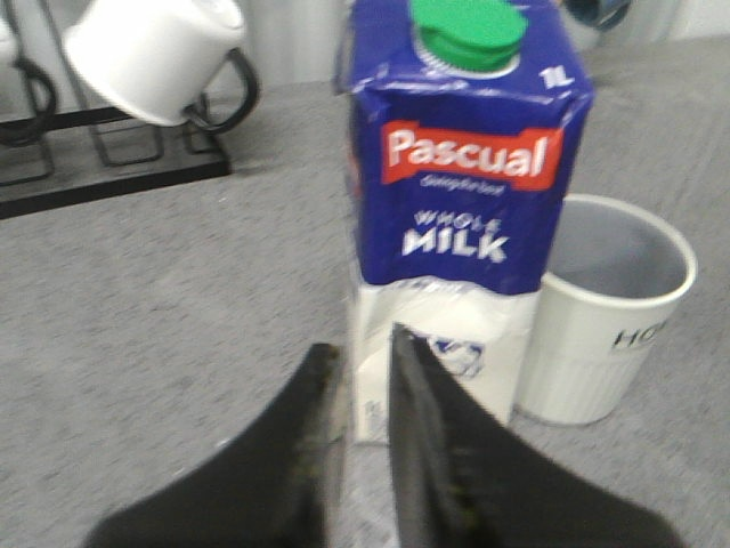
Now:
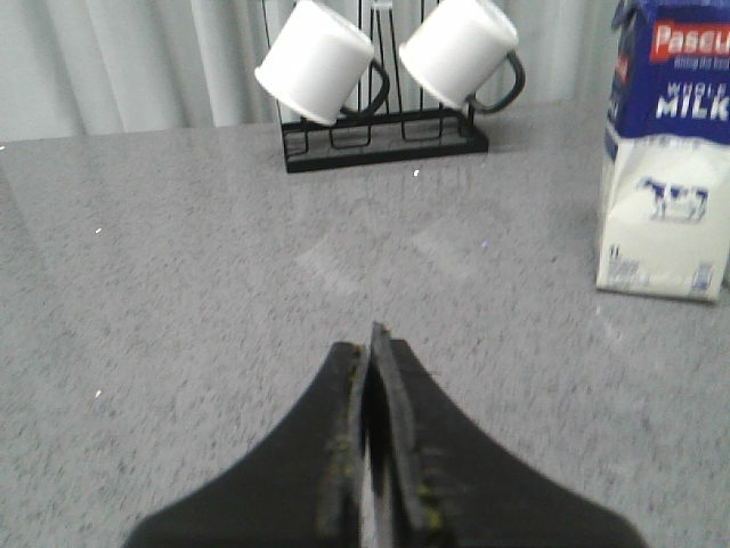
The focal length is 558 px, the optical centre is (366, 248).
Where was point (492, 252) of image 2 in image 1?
[219, 381]
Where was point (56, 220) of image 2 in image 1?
out of view
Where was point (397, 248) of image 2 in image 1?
[72, 394]
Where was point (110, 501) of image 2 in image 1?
out of view
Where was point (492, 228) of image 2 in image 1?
[224, 328]
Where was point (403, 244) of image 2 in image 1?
[82, 385]
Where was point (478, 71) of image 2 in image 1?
[191, 80]
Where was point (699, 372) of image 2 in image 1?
out of view
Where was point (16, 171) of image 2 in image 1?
out of view
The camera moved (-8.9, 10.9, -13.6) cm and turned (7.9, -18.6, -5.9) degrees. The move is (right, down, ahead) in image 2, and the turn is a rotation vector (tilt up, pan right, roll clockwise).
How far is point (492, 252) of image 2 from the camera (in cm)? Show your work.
Same point in image 1: (219, 381)
Lens distortion: small
Without the rotation = (219, 381) rotated by (-7.9, 18.6, 5.9) degrees = (384, 453)
Shift in y = 453 − 252 = 201 px
Pixels from centre = 453 − 248 = 205 px
Depth = (focal length × move down − pixels from centre × move ahead) ÷ shift = (558 × 10.9 − 205 × (-13.6)) ÷ 201 = (6082.2 − (-2788)) ÷ 201 = 8870.2 ÷ 201 = 44.1 cm
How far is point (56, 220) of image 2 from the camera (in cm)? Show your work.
Same point in image 1: out of view, so can't triangulate
Estimated depth ≈ 53.4 cm
